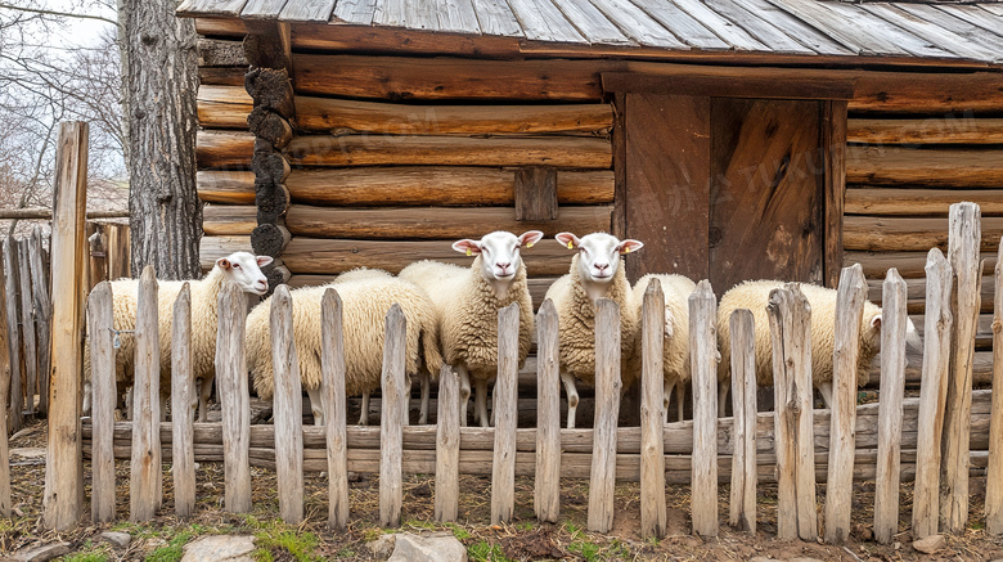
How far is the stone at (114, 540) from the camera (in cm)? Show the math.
Edge pixels: (100, 536), (131, 541)
Physical size ≈ 15.7 cm
Size in pixels = √((131 - 100)² + (541 - 536)²) = 31 px
Focal length ≈ 680 px
Depth = focal length × physical size / size in pixels = 680 × 15.7 / 31 = 344.4 cm
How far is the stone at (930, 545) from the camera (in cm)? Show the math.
Edge pixels: (913, 548), (945, 538)
Physical size ≈ 16.7 cm
Size in pixels = √((945 - 913)² + (548 - 538)²) = 34 px
Depth = focal length × physical size / size in pixels = 680 × 16.7 / 34 = 334.0 cm
